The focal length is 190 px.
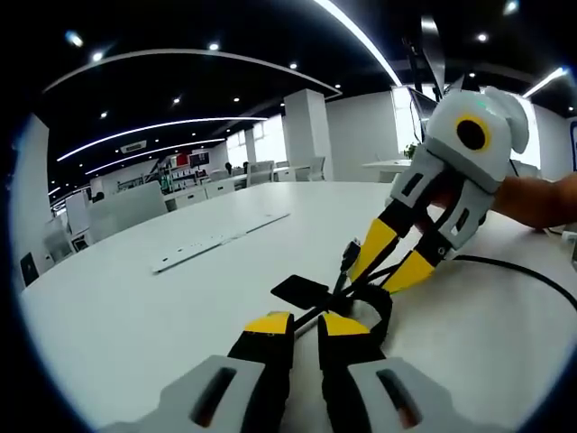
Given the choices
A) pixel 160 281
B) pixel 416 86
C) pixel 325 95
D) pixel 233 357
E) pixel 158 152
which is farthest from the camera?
pixel 158 152

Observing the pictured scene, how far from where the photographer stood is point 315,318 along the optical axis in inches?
5.19

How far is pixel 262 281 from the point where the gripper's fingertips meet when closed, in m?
0.07

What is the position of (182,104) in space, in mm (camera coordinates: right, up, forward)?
(-2771, 2746, 3131)

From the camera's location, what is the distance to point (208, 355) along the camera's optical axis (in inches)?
3.90

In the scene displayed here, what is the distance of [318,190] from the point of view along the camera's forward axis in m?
0.63

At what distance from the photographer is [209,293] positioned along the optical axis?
0.561 feet

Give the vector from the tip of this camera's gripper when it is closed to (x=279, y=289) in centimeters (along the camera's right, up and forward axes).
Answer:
(-1.9, -1.2, 4.8)

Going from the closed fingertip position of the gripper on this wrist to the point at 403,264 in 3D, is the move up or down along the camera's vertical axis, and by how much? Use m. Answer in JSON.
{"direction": "up", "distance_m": 0.023}

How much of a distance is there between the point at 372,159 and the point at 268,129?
138.05 inches

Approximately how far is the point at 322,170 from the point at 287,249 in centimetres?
358.3

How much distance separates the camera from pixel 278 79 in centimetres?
327.4

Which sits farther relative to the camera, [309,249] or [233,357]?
[309,249]

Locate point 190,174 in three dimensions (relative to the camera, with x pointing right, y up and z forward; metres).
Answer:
(-3.288, 1.420, 4.815)

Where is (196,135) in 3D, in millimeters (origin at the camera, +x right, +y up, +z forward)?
(-3682, 3045, 5445)

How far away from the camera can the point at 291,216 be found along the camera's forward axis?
0.39 metres

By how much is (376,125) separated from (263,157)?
371.7 cm

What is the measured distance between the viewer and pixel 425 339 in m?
0.09

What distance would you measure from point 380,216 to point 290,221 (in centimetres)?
24.0

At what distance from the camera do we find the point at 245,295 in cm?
16.7

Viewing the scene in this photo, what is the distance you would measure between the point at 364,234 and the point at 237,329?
210 millimetres

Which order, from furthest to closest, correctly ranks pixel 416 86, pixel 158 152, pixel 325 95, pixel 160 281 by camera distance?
pixel 158 152
pixel 325 95
pixel 416 86
pixel 160 281

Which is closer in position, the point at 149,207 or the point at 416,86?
the point at 416,86

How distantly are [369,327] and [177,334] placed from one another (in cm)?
15.4

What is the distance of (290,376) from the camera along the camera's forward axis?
0.282 ft

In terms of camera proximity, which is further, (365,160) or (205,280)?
(365,160)

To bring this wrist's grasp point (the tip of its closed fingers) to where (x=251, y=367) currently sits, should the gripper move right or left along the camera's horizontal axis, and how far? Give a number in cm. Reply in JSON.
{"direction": "left", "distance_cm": 1.7}
